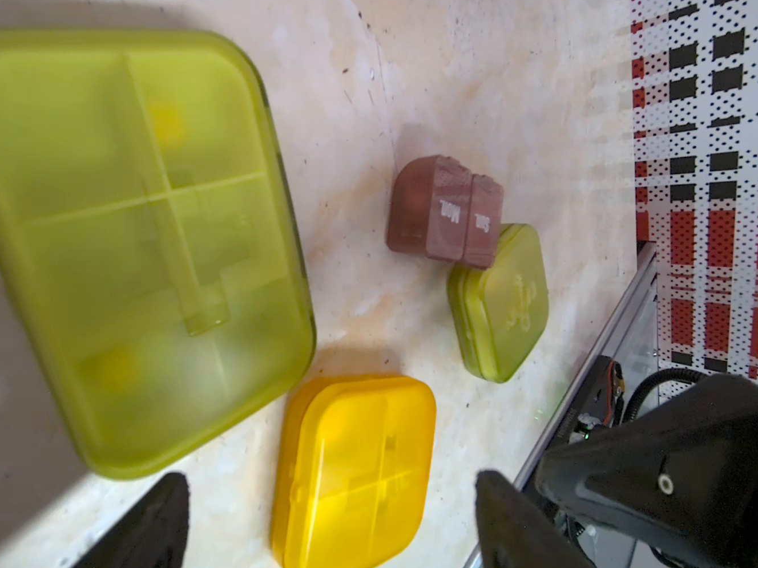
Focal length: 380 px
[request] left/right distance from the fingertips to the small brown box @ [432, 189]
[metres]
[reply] 0.042 to the right
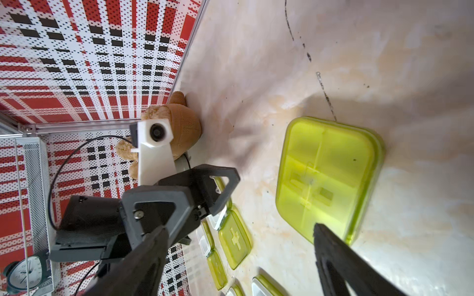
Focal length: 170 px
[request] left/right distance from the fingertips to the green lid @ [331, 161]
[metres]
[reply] 0.066 to the right
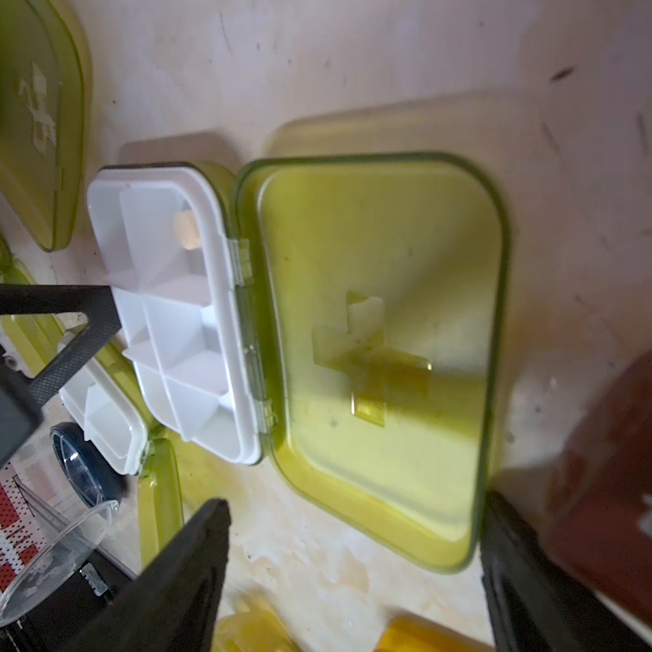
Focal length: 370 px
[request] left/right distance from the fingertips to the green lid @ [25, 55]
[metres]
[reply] 0.128 to the left
